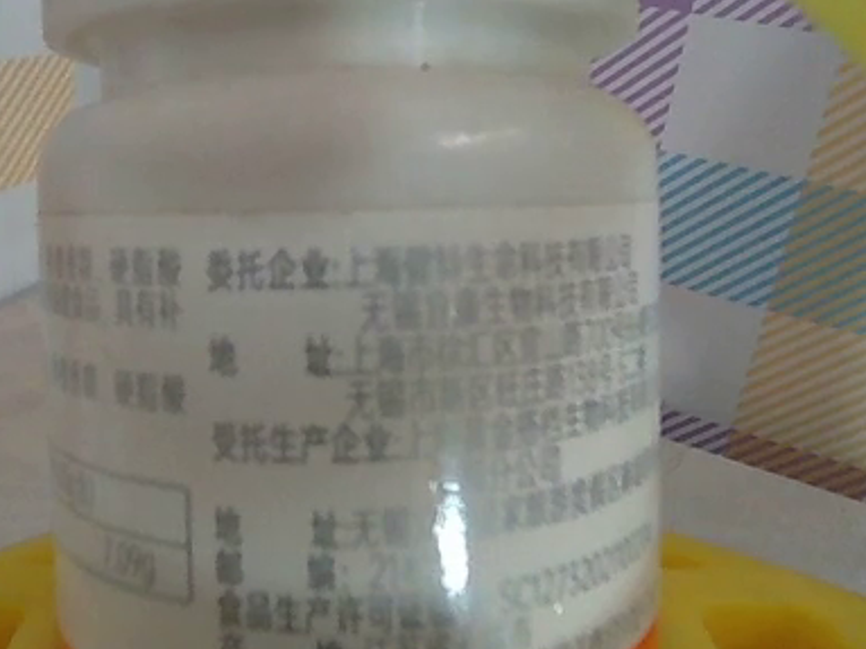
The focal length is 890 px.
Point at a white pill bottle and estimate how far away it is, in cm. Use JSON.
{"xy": [351, 227], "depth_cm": 4.9}
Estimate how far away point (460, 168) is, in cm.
5.0
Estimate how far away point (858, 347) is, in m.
0.554
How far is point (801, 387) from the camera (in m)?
0.575
